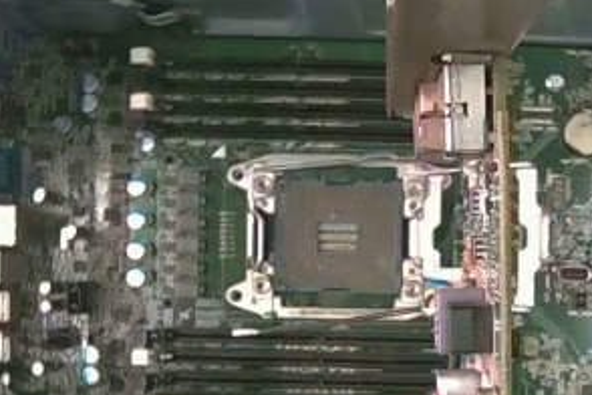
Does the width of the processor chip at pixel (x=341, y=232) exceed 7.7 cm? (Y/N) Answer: N
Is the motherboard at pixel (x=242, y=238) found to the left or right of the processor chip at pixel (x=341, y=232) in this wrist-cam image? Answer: Left
